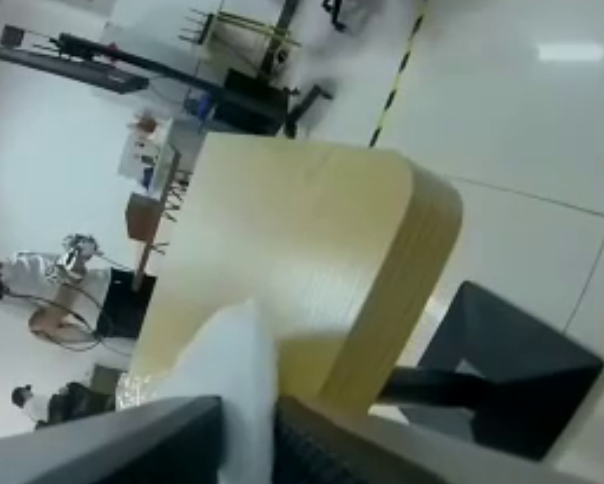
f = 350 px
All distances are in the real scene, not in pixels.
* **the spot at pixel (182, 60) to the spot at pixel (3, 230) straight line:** 2.5 m.
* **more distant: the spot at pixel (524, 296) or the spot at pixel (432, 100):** The spot at pixel (432, 100).
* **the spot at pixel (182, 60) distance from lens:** 2.9 m.
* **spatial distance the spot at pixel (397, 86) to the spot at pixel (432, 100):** 0.3 m.
